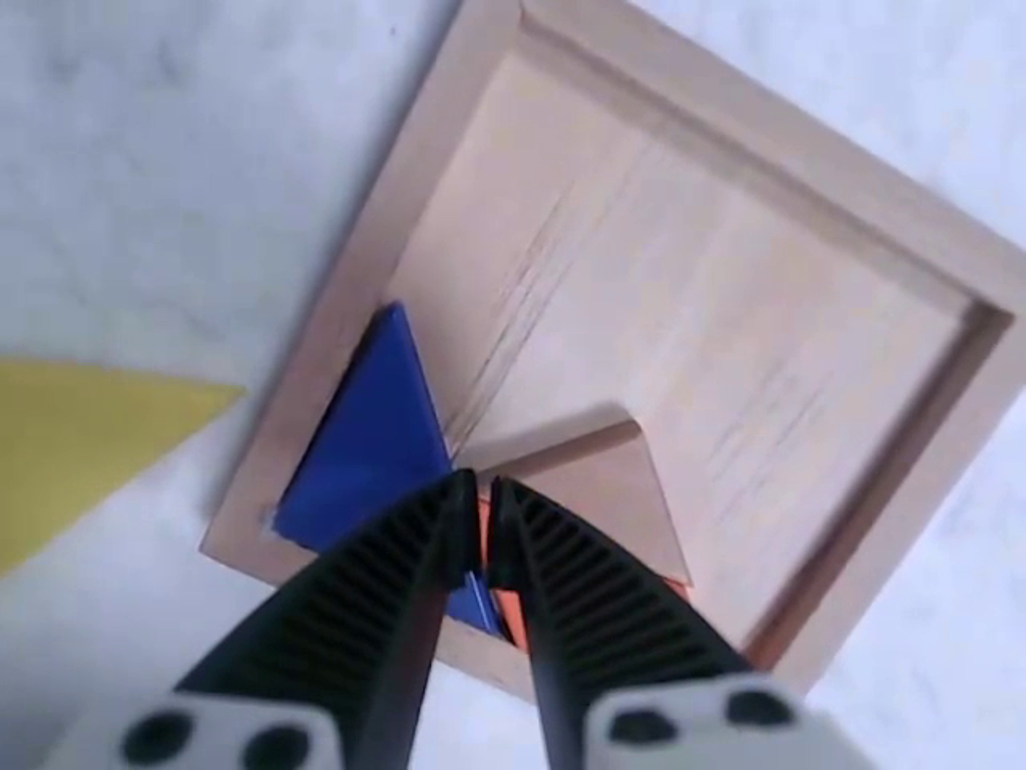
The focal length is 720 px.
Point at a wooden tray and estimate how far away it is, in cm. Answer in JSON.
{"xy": [603, 220], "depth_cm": 13.3}
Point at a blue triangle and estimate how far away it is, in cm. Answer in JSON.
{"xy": [375, 449], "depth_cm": 13.6}
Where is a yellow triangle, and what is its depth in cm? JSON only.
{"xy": [80, 425], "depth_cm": 13.3}
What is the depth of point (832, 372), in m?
0.141
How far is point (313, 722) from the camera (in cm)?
7.3
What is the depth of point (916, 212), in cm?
13.4
